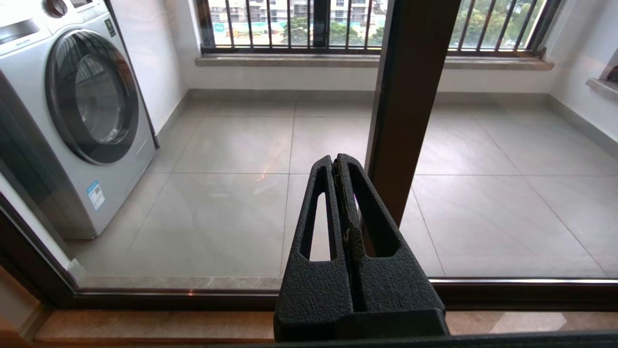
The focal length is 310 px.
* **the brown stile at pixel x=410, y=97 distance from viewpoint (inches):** 19.2
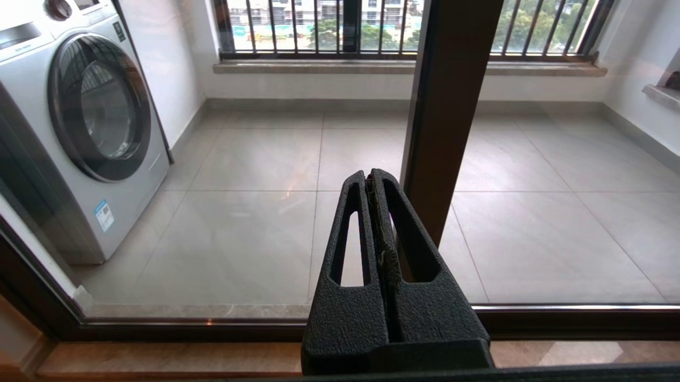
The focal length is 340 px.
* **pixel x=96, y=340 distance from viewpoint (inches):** 40.7
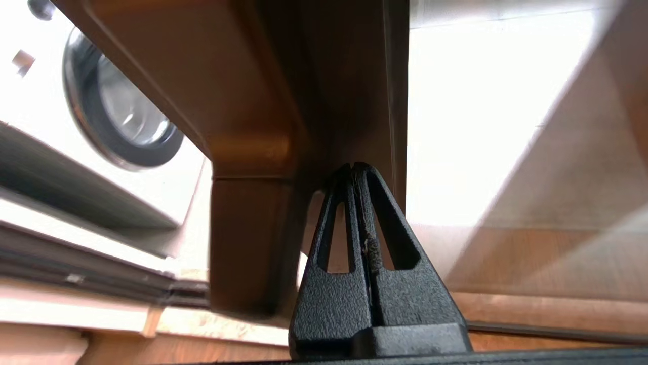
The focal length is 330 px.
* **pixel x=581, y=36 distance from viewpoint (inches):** 51.6
